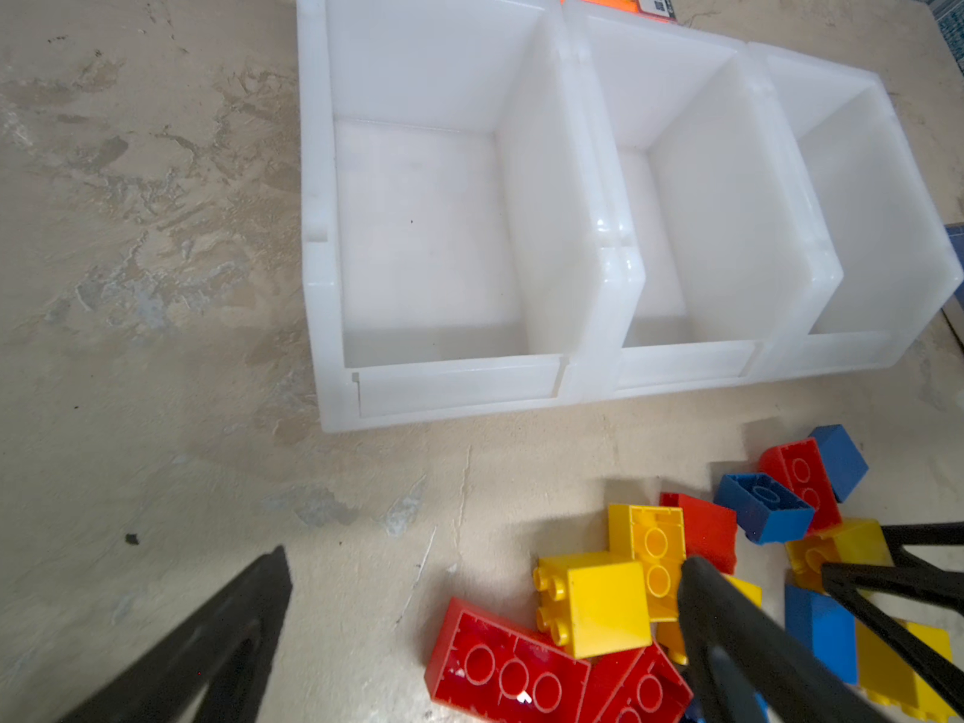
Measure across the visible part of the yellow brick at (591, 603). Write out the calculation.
Physical size ~ 5.0 cm
Opposite edges: (537, 611), (645, 597)
Size in pixels = sqrt((645 - 537)**2 + (611 - 597)**2) = 109 px
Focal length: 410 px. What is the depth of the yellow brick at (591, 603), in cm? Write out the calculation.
Depth = focal length * physical size / size in pixels = 410 * 5.0 / 109 = 18.8 cm
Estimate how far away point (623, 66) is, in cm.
22.7
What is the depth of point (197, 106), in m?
0.218
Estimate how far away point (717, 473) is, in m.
0.251
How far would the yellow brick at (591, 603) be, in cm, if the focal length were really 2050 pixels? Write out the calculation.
Depth = focal length * physical size / size in pixels = 2050 * 5.0 / 109 = 94.0 cm
